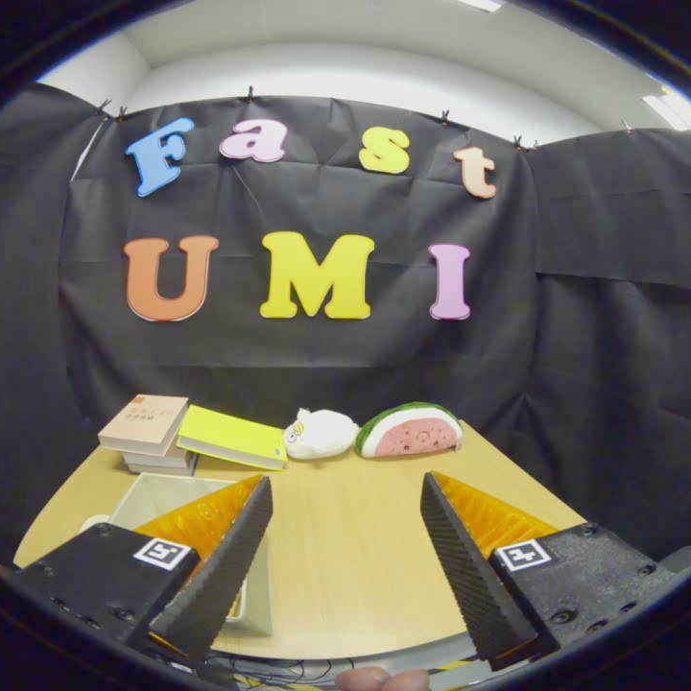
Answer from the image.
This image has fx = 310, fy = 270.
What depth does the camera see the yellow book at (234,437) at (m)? 0.680 m.
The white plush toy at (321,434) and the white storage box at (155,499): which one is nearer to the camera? The white storage box.
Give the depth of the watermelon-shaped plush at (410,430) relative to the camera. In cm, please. 78.1 cm.
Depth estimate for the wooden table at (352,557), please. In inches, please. 15.9 in.
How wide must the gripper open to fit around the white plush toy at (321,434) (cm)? 19.7 cm.
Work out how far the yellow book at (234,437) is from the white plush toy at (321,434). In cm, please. 21.4 cm.
